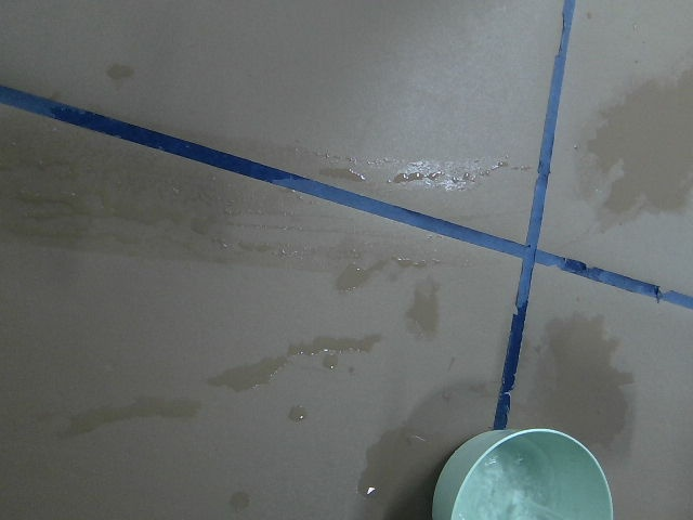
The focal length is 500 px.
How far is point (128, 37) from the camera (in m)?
0.30
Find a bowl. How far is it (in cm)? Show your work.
Pixel: (525, 481)
Endpoints: (440, 474), (604, 474)
Span in the image = 604 − 440 = 164 px
Physical span ≈ 10.6 cm
Distance = focal length × physical span ÷ span in the image = 500 × 10.6 ÷ 164 = 32.3 cm
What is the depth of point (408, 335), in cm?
33.8
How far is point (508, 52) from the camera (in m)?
0.38
